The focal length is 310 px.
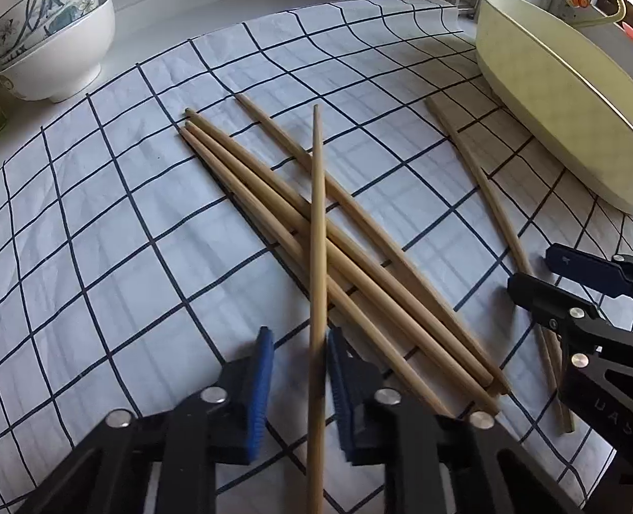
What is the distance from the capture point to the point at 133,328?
0.12 m

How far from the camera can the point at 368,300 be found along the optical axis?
0.446ft

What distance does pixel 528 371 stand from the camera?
12.5 centimetres

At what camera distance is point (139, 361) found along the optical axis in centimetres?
11.7

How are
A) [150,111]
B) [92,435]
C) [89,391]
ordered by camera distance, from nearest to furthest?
1. [92,435]
2. [89,391]
3. [150,111]

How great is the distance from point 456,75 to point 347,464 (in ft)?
0.98

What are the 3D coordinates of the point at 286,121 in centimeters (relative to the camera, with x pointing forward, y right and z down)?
(18.3, -1.8, -8.6)

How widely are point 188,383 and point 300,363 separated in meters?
0.05

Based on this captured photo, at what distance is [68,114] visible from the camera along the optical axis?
16.6cm

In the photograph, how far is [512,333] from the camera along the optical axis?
0.13m

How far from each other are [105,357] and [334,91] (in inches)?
8.55

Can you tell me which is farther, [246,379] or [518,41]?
[518,41]

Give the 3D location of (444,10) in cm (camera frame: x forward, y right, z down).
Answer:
(26.4, 15.7, -29.3)

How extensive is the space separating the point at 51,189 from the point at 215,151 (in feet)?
0.41

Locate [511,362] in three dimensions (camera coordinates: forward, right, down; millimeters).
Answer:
(127, 98, 52)

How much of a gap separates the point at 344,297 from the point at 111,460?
0.348 ft

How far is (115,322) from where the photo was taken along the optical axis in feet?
0.40

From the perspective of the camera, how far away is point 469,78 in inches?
9.03

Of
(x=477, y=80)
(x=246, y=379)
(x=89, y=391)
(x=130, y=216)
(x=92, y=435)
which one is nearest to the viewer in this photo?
(x=92, y=435)

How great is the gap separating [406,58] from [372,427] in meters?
0.28

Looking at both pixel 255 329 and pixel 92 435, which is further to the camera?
pixel 255 329

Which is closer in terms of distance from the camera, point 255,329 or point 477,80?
point 255,329

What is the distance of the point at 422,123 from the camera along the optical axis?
0.19m
